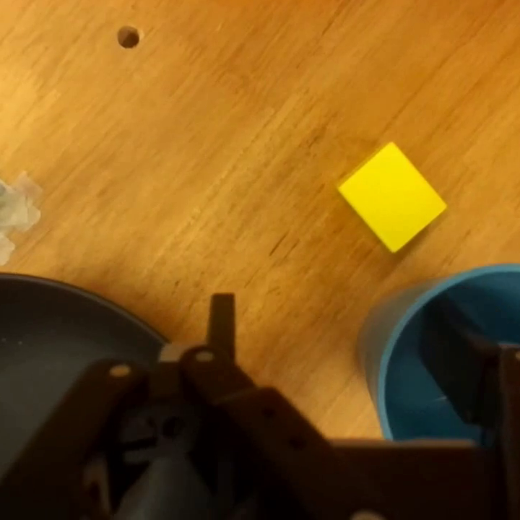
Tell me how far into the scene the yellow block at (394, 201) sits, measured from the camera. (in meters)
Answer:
Maybe 0.207 meters.
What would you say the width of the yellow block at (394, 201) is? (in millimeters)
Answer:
Something like 34 millimeters.
